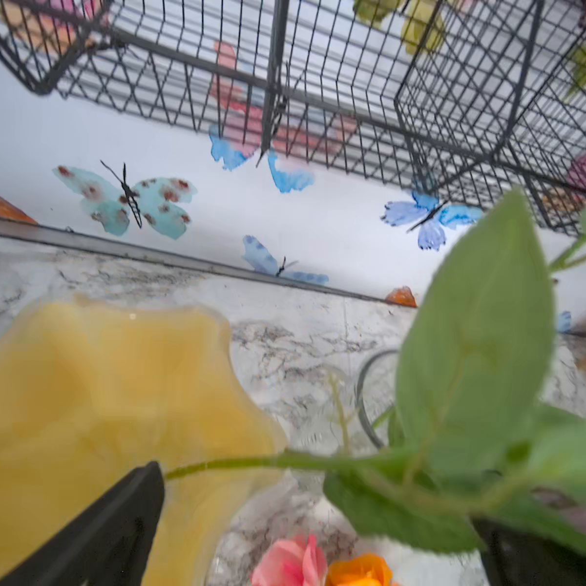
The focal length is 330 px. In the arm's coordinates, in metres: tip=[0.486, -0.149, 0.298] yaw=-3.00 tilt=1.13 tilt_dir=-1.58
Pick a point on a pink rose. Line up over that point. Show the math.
Pink rose: at (294, 564)
Going straight down, the gripper lands at: (313, 484)
Offset right in the image ≈ 0.052 m (measured parallel to the ground, though from here the point appears left of the landing spot)
Offset up in the image ≈ -0.020 m
Image right, in the arm's axes = (cos(yaw), sin(yaw)) = (cos(-3.00), sin(-3.00)) = (-0.990, -0.141)
Image up, in the arm's axes = (-sin(yaw), cos(yaw)) = (0.141, -0.990)
Move = offset right · image right + offset up · image up = 0.052 · (-0.990, -0.141) + (-0.020) · (0.141, -0.990) = (-0.054, 0.012) m
Target = tip + move = (0.486, -0.149) + (-0.054, 0.012) = (0.432, -0.137) m
Distance to move = √((-0.054)² + 0.012²) = 0.055 m
Lined up before the move (within 0.02 m)? 0.055 ≥ 0.02, so no
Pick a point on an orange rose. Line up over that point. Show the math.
Orange rose: at (365, 566)
Going straight down, the gripper lands at: (313, 484)
Offset right in the image ≈ 0.132 m
Offset up in the image ≈ -0.022 m
Image right, in the arm's axes = (cos(yaw), sin(yaw)) = (cos(-3.00), sin(-3.00)) = (-0.990, -0.141)
Image up, in the arm's axes = (-sin(yaw), cos(yaw)) = (0.141, -0.990)
Move = offset right · image right + offset up · image up = 0.132 · (-0.990, -0.141) + (-0.022) · (0.141, -0.990) = (-0.134, 0.003) m
Target = tip + move = (0.486, -0.149) + (-0.134, 0.003) = (0.352, -0.146) m
Distance to move = √((-0.134)² + 0.003²) = 0.134 m
Lined up before the move (within 0.02 m)? 0.134 ≥ 0.02, so no
